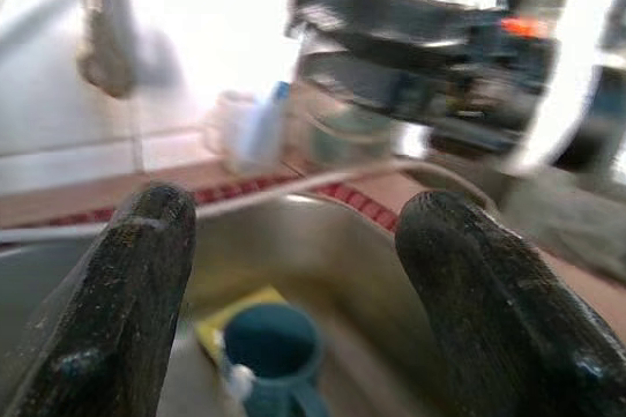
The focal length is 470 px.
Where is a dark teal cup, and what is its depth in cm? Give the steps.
Position in the image: (273, 341)
Edge pixels: (222, 382), (318, 375)
Apparent span = √((318 − 222)² + (382 − 375)²) = 96 px
True span ≈ 7.2 cm
Depth = focal length × true span / apparent span = 470 × 7.2 / 96 = 35.2 cm
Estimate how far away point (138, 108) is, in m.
0.458
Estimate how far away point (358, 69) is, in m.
0.183
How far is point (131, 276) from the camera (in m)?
0.066
